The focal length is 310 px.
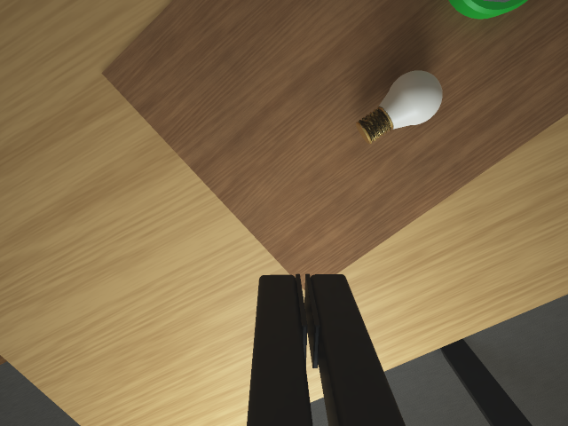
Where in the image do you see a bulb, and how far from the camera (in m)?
(403, 105), 0.278 m

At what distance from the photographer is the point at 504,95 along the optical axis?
319mm

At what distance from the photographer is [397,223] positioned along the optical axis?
0.364 meters

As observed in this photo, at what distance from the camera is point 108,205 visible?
34.3 centimetres

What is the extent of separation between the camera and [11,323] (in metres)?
0.390

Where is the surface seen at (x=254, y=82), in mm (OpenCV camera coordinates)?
(-29, -126, 305)

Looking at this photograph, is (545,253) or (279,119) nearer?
(279,119)

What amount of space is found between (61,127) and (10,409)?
7.000 feet

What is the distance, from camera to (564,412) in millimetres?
1848

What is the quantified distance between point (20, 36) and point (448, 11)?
39.2cm

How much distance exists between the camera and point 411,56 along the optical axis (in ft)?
0.993

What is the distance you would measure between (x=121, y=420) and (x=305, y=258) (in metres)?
0.369

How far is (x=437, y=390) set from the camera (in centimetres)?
174.2

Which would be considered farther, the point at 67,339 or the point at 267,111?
the point at 67,339

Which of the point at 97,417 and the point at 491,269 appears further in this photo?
the point at 97,417

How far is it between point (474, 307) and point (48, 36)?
56.0 centimetres

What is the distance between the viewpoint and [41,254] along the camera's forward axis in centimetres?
35.9

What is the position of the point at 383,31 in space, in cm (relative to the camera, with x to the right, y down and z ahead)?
(9.4, -17.0, 29.4)
